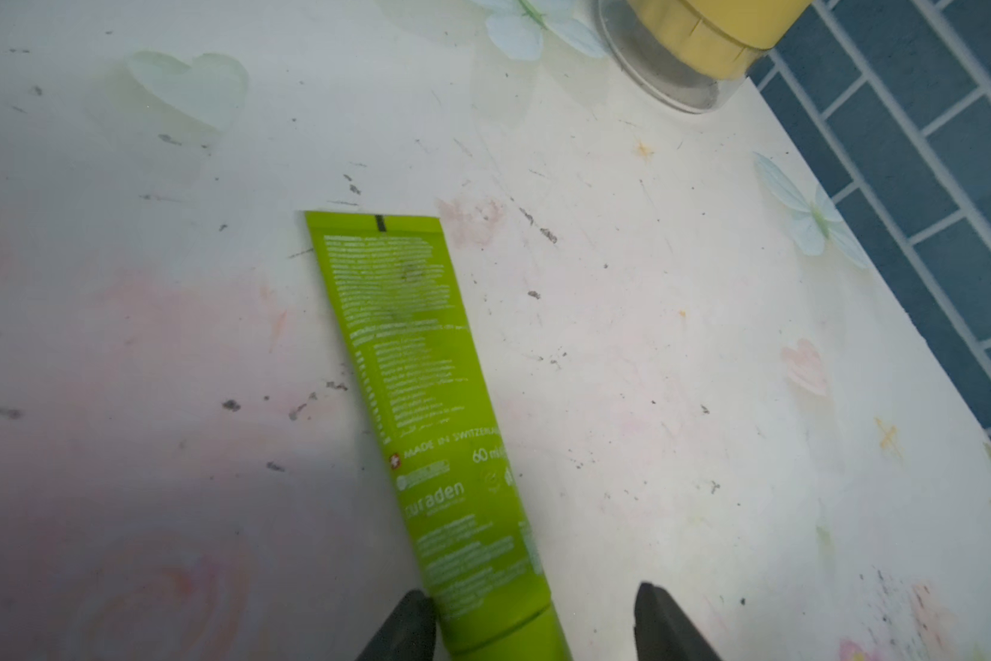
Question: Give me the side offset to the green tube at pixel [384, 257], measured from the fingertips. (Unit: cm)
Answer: left 5.0 centimeters

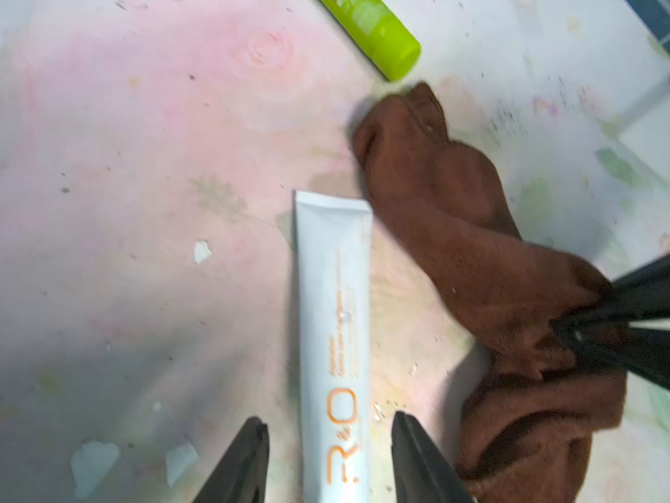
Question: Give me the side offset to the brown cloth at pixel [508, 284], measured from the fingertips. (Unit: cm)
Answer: right 9.5 centimeters

